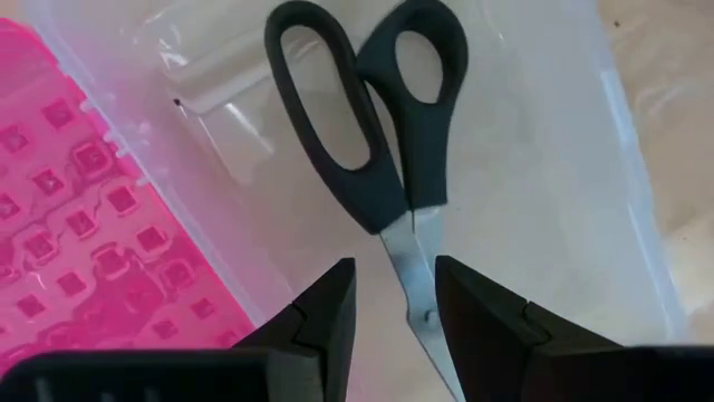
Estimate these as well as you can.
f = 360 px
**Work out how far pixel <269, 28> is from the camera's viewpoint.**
4.5 inches

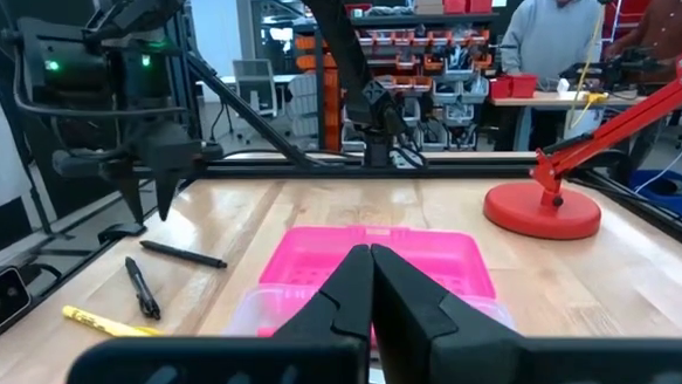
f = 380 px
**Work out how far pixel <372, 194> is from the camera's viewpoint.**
23.7 inches

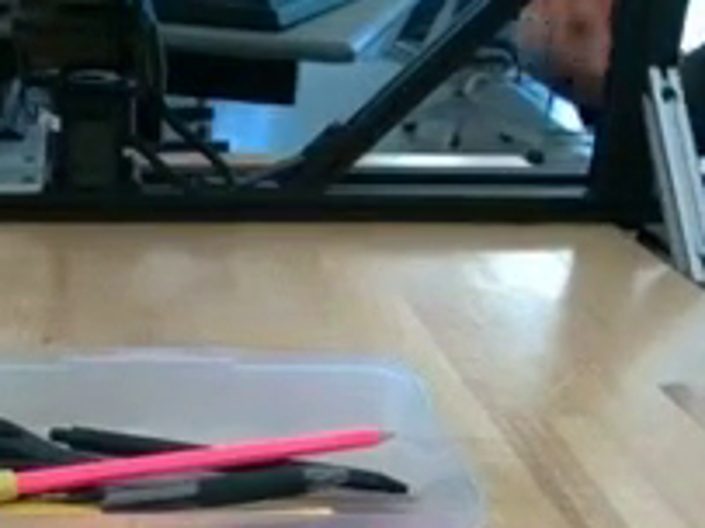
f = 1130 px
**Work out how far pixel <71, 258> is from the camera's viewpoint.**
26.8 inches

